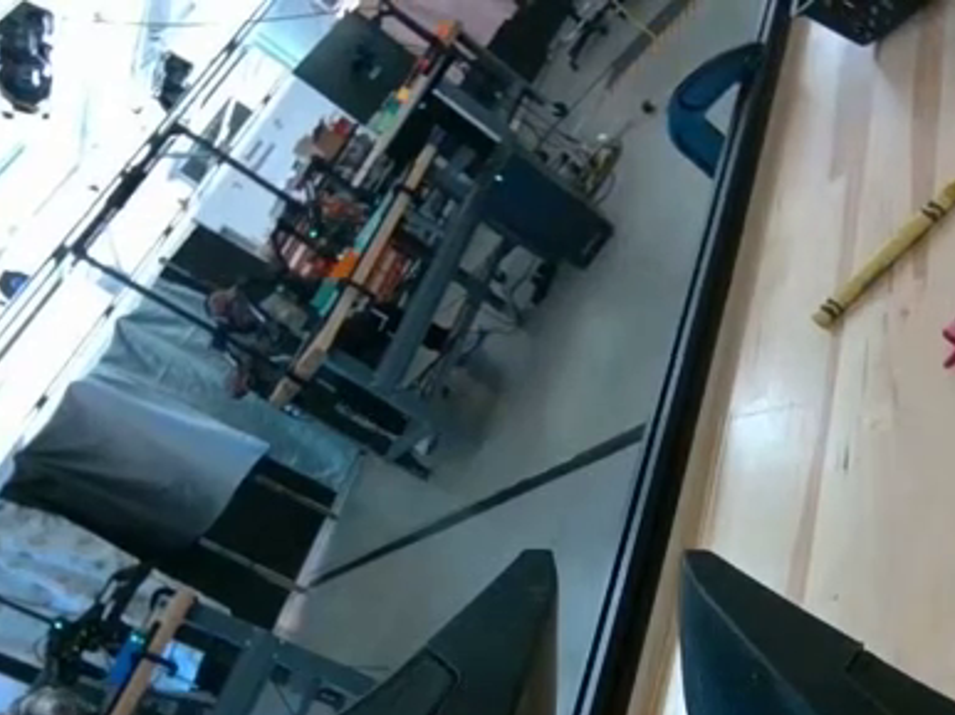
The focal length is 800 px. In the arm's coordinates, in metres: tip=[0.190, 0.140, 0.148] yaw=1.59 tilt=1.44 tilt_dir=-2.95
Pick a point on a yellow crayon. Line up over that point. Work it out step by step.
Yellow crayon: at (938, 206)
Going straight down, the gripper lands: below the picture
Error right in the picture ~ 0.076 m
Error up in the picture ~ 0.280 m
Picture right, in the arm's axes = (cos(yaw), sin(yaw)) = (cos(1.59), sin(1.59)) = (-0.019, 1.000)
Picture up, in the arm's axes = (-sin(yaw), cos(yaw)) = (-1.000, -0.019)
Move = error right * picture right + error up * picture up = 0.076 * (-0.019, 1.000) + 0.280 * (-1.000, -0.019) = (-0.281, 0.071) m
Target = tip + move = (0.190, 0.140) + (-0.281, 0.071) = (-0.091, 0.211) m
Length of the move = sqrt((-0.281)**2 + 0.071**2) = 0.290 m
Lined up before moving (within 0.02 m)? 0.290 >= 0.02, so no
